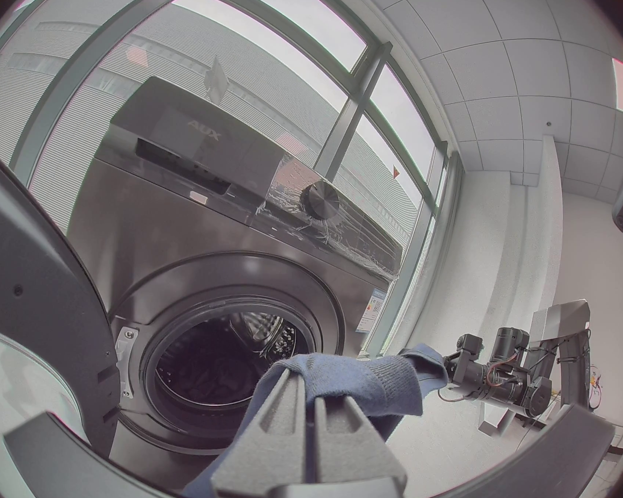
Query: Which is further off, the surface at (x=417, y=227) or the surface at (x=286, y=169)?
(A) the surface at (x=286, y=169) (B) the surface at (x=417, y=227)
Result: (B)
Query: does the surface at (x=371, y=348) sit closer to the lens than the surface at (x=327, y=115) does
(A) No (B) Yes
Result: (A)
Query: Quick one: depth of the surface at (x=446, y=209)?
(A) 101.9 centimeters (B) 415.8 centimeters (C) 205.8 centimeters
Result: (C)
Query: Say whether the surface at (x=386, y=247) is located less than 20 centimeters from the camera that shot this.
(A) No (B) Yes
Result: (A)
